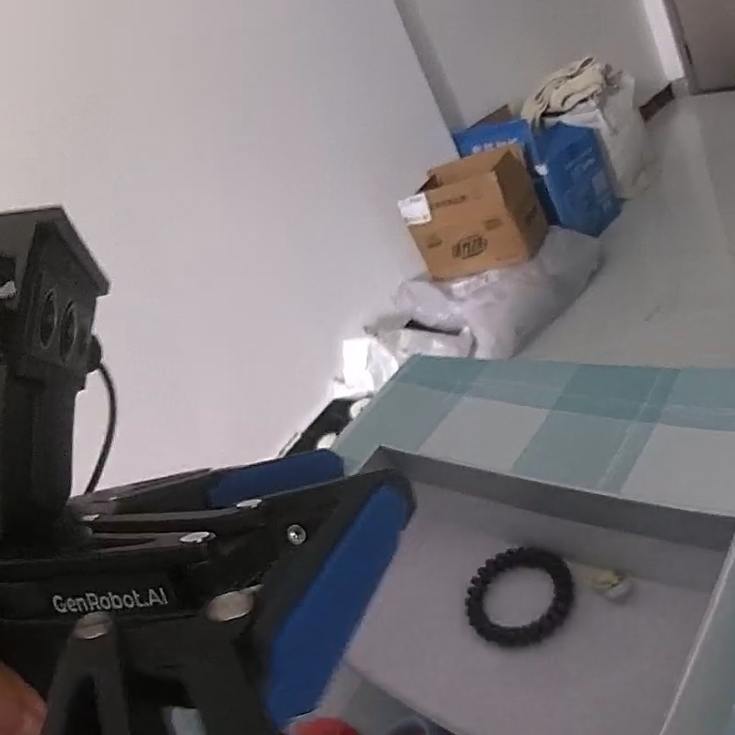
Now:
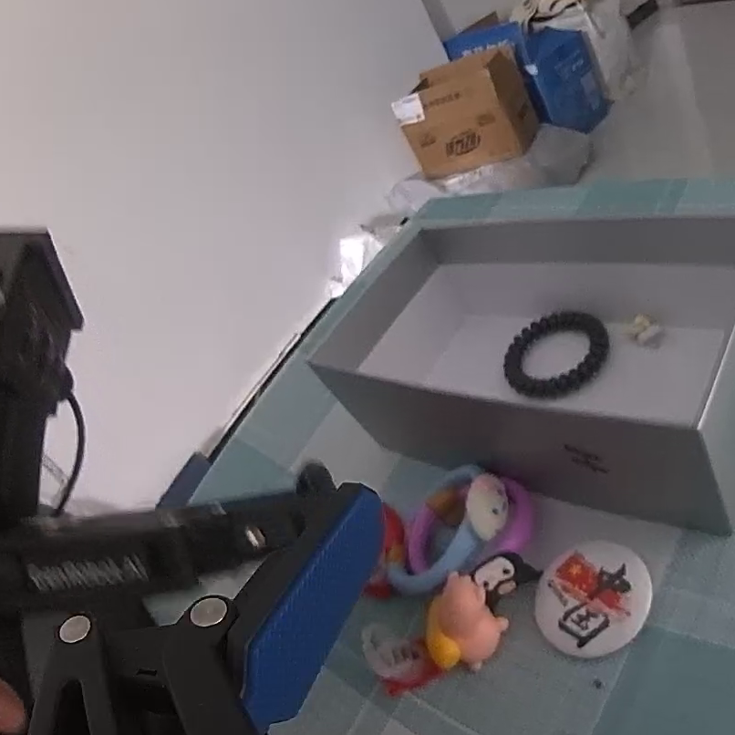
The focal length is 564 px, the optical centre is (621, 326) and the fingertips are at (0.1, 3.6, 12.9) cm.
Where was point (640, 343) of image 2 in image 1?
[607, 599]
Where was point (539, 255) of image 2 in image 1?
[502, 498]
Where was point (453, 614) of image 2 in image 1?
out of view
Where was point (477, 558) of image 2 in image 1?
out of view
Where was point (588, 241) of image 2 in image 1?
[552, 499]
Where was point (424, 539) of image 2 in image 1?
out of view
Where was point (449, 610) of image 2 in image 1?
out of view
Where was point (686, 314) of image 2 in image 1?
[657, 571]
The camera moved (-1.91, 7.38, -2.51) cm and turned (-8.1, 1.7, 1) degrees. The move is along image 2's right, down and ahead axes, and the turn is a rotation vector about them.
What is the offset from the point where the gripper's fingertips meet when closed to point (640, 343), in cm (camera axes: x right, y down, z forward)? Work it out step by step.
In image 1: (607, 599)
Lens distortion: too large to triangulate
Depth ≈ 25.4 cm
Right of the camera = (x − centre x) × depth / focal length = (640 − 621) × 25.4 / 564 = 0.9 cm
Down from the camera = (y − centre y) × depth / focal length = (343 − 326) × 25.4 / 564 = 0.8 cm
Offset = (right, down, depth) − fingertips = (0.9, 0.8, 25.4) − (0.1, 3.6, 12.9) = (0.8, -2.8, 12.5) cm
Between the fingers? no
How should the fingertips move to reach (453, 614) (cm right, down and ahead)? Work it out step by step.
In image 1: out of view, so can't triangulate
Depth ≈ 15.7 cm
Right of the camera ≈ -5.3 cm
Down from the camera ≈ 9.2 cm
Offset = (right, down, depth) − fingertips = (-5.3, 9.2, 15.7) − (0.1, 3.6, 12.9) = (-5.4, 5.6, 2.8) cm
Between the fingers? no
